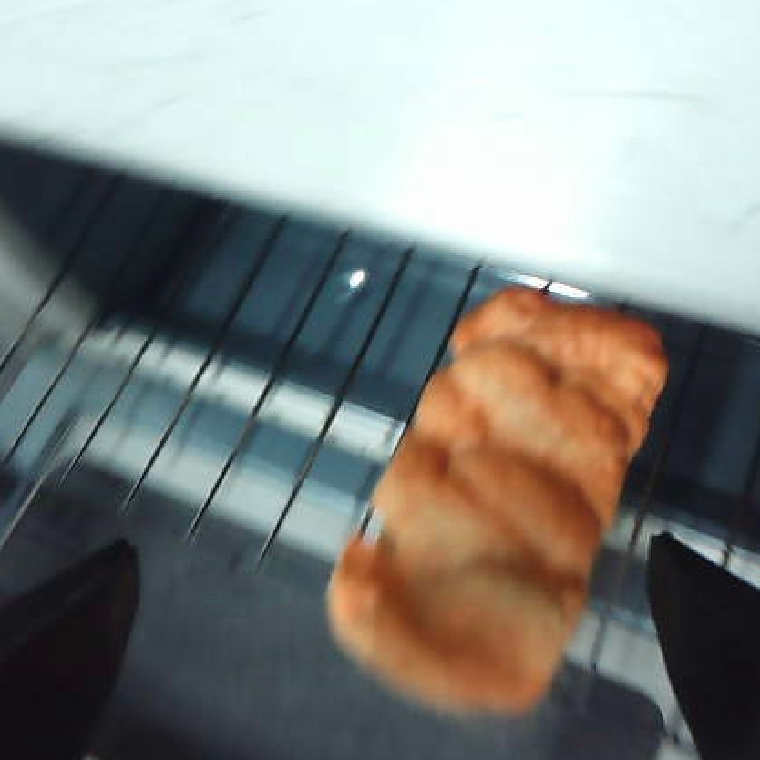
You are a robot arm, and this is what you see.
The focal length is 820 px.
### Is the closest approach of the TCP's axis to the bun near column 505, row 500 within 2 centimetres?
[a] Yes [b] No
b

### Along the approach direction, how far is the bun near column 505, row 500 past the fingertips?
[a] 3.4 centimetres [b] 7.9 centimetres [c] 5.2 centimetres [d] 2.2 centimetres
c

